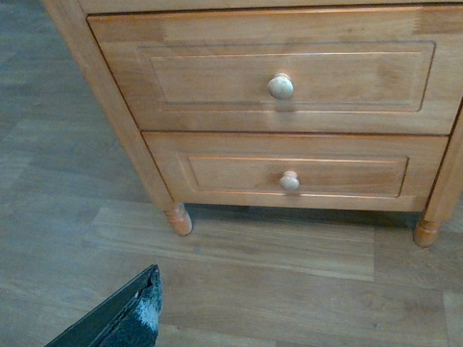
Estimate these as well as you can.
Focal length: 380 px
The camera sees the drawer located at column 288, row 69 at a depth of 38.6 cm.
